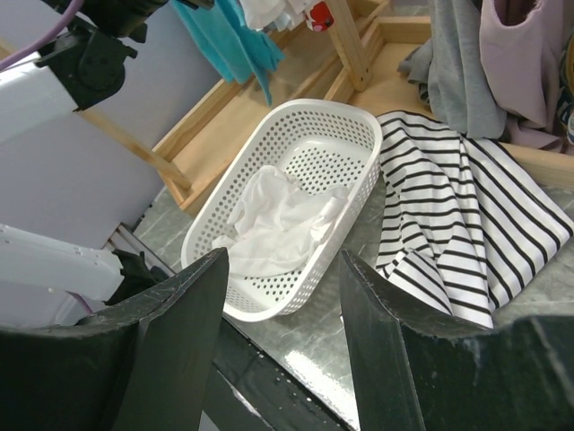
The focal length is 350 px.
To bring the white cloth at (280, 222) to the grey cloth at (447, 65), is the motion to the right or to the left in the image? Answer: right
In the image, does the grey cloth at (447, 65) appear up or down from the white cloth at (280, 222)? Answer: up
